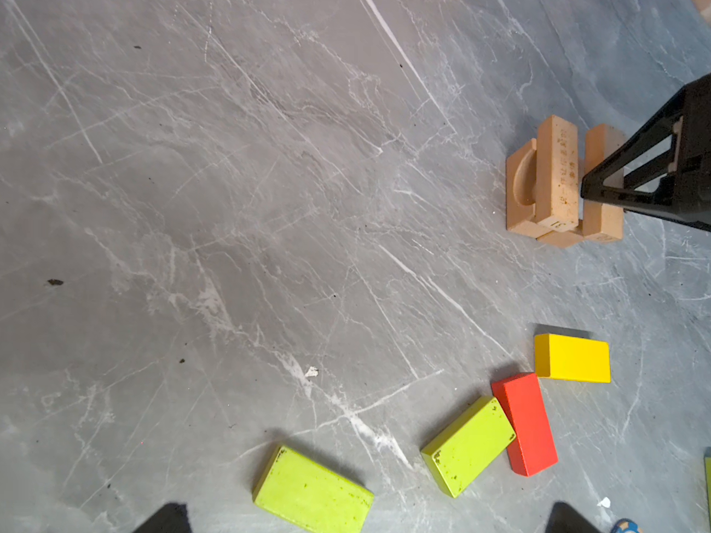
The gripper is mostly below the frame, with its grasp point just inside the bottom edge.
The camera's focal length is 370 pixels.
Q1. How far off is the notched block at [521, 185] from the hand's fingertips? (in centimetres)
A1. 27 centimetres.

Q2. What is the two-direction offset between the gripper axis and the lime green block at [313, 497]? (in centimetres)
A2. Left 3 centimetres, down 8 centimetres.

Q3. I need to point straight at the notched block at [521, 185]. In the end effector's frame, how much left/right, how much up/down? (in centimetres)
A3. Right 12 centimetres, up 4 centimetres.

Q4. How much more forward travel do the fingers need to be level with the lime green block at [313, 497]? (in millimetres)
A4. 75 millimetres.

